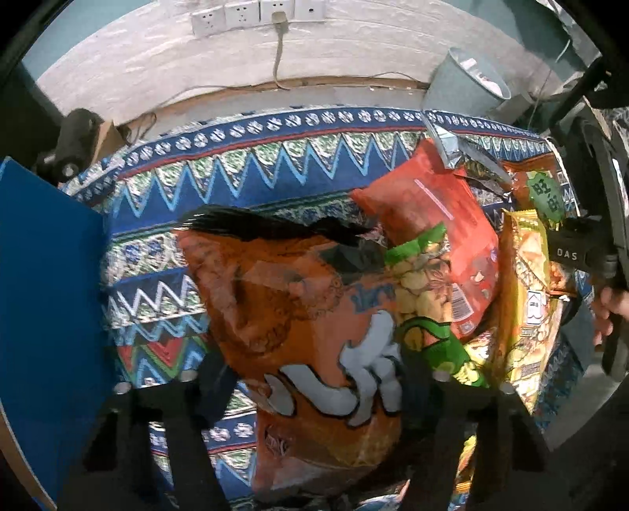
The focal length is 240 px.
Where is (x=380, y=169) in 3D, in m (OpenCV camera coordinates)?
(0.053, -0.075, 0.175)

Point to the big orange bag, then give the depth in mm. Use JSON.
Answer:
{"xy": [298, 314], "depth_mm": 77}

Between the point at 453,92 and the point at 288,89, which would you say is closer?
the point at 453,92

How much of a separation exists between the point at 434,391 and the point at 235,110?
78.2 centimetres

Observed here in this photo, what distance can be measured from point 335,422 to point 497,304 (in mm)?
157

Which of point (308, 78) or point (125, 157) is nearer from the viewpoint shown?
point (125, 157)

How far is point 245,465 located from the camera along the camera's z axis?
0.119 m

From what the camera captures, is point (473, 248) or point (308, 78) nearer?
point (473, 248)

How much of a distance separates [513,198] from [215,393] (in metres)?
0.285

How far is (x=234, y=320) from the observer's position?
7.8 centimetres

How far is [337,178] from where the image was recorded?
6.65 inches

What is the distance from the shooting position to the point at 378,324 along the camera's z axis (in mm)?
82

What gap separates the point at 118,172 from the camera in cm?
13.3

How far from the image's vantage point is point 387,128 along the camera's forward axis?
17.1 cm

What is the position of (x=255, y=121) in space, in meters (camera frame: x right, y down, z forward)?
(-0.043, -0.107, 0.153)

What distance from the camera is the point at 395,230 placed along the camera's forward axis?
15.1 cm

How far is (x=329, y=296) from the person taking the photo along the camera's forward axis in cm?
7.9

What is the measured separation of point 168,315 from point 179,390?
0.081 metres
